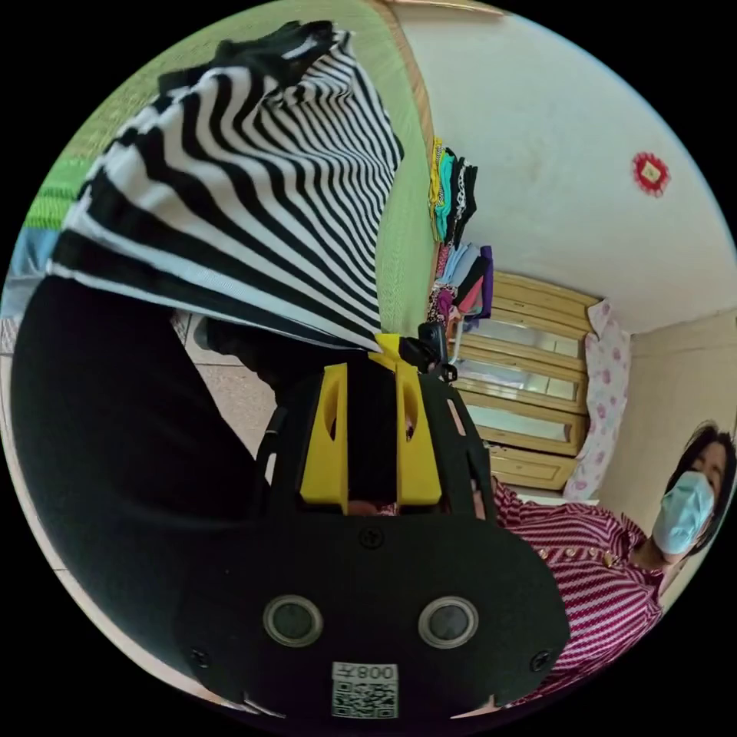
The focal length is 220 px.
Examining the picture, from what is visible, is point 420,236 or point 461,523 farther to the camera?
point 420,236

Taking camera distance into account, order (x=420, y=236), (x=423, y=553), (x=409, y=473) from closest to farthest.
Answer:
(x=423, y=553), (x=409, y=473), (x=420, y=236)

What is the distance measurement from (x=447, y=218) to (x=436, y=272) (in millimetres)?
588

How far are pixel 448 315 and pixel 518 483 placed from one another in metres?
1.792

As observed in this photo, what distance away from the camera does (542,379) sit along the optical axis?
1.713 meters

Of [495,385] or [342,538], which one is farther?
[495,385]

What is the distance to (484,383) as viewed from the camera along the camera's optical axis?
1.853 m

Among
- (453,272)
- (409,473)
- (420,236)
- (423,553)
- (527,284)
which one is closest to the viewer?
(423,553)

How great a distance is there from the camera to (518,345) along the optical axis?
1.756m

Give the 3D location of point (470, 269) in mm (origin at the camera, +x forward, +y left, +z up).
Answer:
(1385, -722, 779)

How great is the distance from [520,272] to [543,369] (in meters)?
0.988

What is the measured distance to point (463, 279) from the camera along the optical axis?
1394mm

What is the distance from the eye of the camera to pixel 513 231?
1.200m

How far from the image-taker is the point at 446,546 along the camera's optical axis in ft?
0.144

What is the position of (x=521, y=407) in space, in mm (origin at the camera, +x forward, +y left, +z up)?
(1743, -1414, -299)

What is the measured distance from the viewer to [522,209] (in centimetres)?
94.7

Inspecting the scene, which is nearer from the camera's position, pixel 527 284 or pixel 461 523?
pixel 461 523

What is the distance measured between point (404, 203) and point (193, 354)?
0.821 metres

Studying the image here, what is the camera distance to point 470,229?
53.02 inches

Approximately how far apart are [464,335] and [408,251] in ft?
4.926

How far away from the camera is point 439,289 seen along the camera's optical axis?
133.2 cm

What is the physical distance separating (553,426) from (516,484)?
0.682m

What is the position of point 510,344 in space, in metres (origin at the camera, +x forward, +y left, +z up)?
(1.777, -1.297, 0.294)
